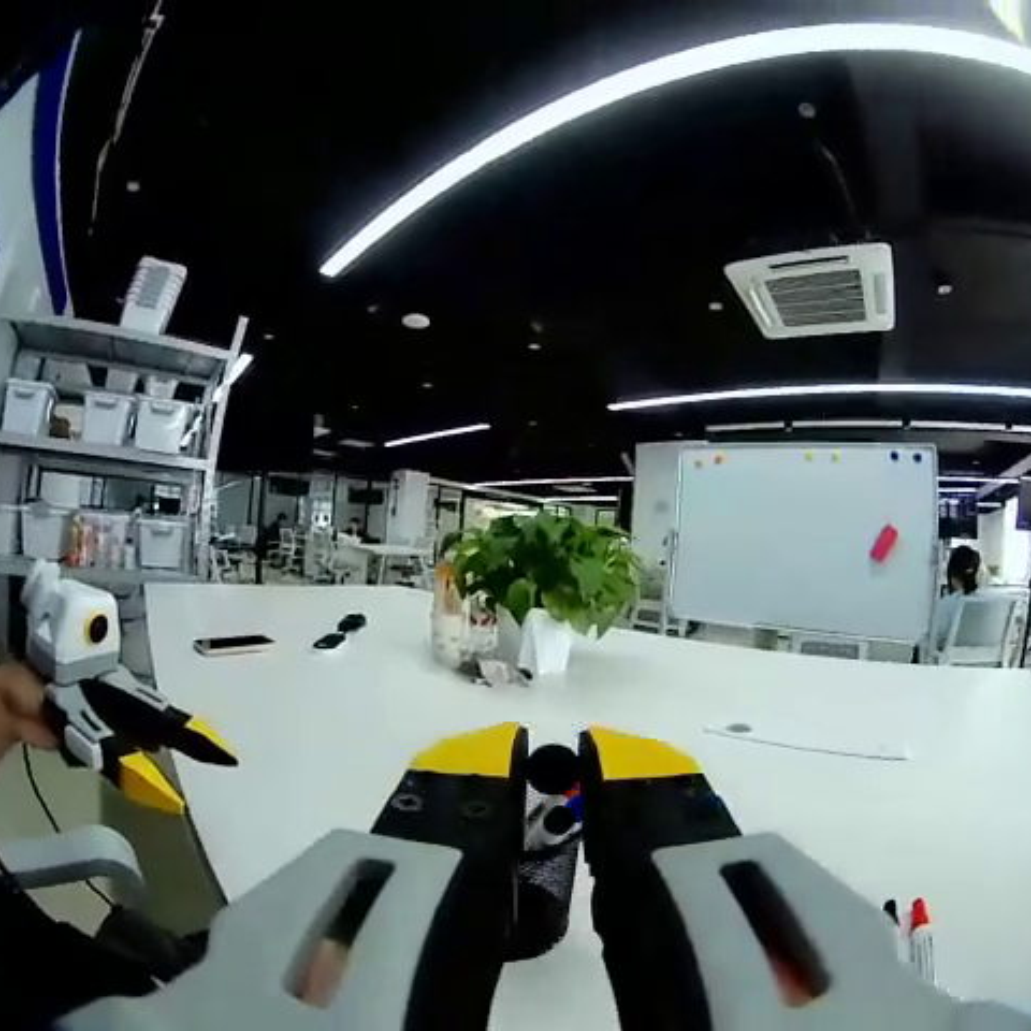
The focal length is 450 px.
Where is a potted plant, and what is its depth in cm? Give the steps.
Position in the image: (557, 574)
Edges: (509, 516), (589, 631)
Apparent size = √((589 − 509)² + (631 − 516)²) = 140 px
Physical size ≈ 25.0 cm
Depth = focal length × physical size ÷ apparent size = 450 × 25.0 ÷ 140 = 80.4 cm
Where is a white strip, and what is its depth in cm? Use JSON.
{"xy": [475, 428], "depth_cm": 541.3}
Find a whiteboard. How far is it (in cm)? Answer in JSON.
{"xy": [776, 520], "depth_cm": 128.5}
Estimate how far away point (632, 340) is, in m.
3.396
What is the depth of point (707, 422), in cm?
494.7
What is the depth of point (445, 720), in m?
0.555
